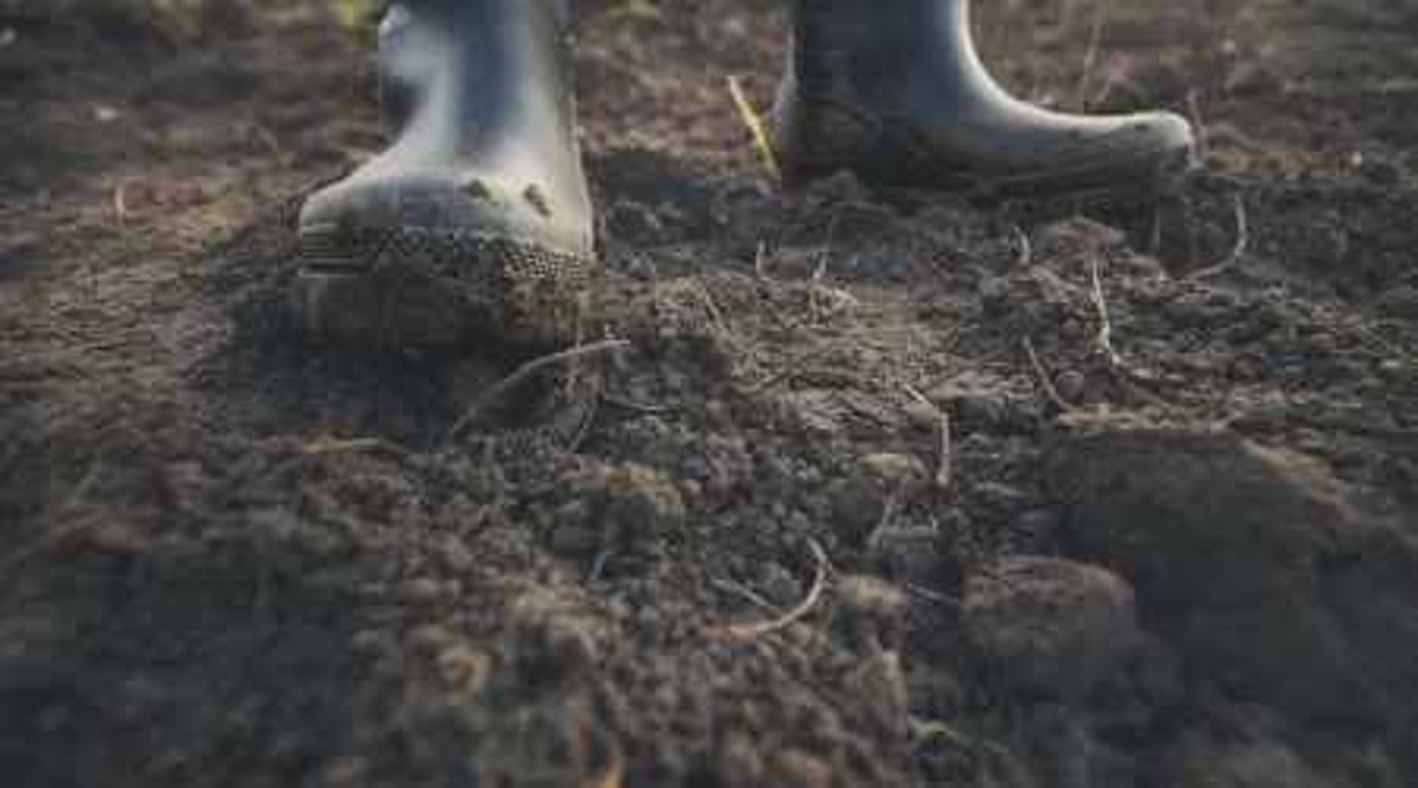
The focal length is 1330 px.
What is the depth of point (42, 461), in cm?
63.6
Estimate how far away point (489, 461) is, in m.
0.66
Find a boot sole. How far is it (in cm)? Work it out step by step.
Position in the image: (1019, 187)
Edge pixels: (779, 156), (1176, 190)
Span in pixels = sqrt((1176 - 779)^2 + (190 - 156)^2) = 398 px
True span: about 27.0 cm
Distance from the camera = focal length * true span / span in pixels = 1330 * 27.0 / 398 = 90.2 cm
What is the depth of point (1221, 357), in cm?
73.2
